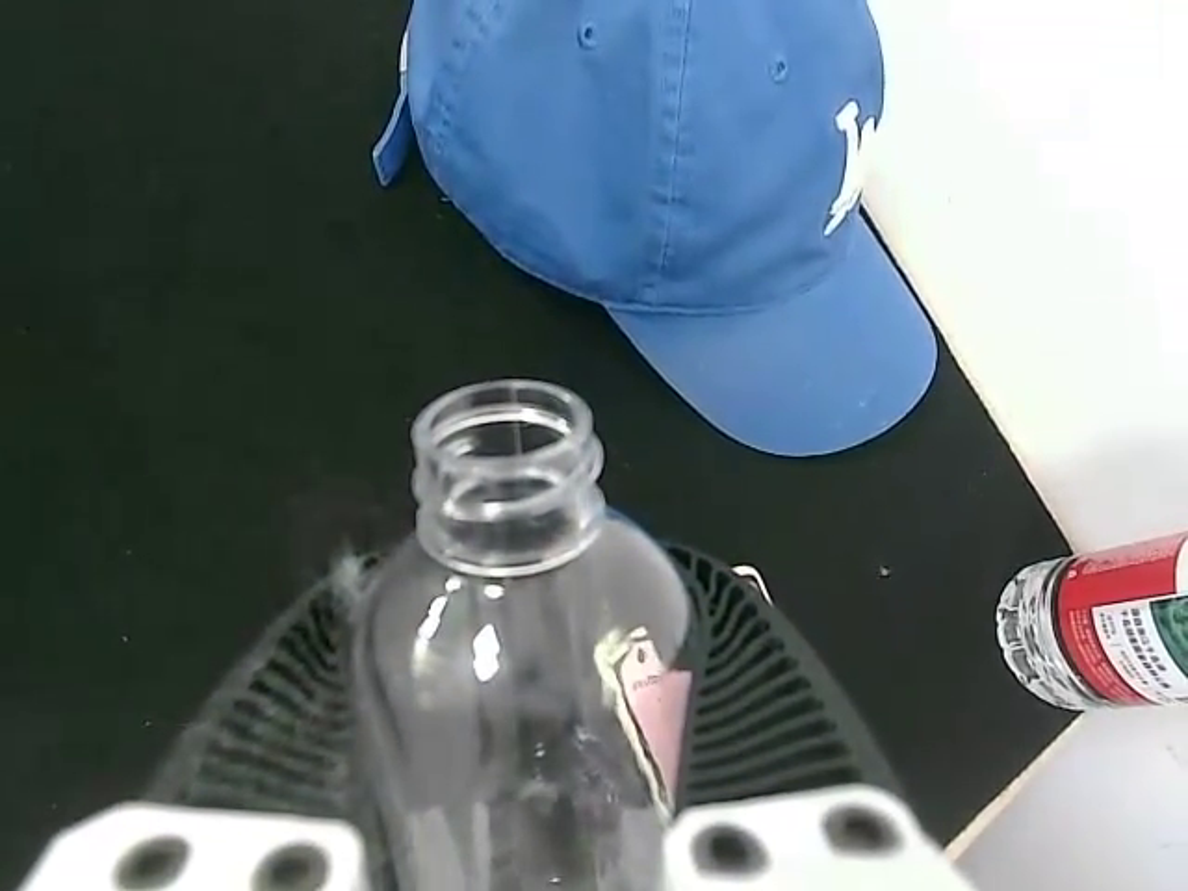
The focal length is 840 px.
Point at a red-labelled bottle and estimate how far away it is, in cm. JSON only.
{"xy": [1094, 624], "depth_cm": 30.6}
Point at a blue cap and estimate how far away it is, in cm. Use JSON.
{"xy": [667, 186], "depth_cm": 27.6}
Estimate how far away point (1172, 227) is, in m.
0.323
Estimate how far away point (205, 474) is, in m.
0.265
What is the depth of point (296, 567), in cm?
26.6
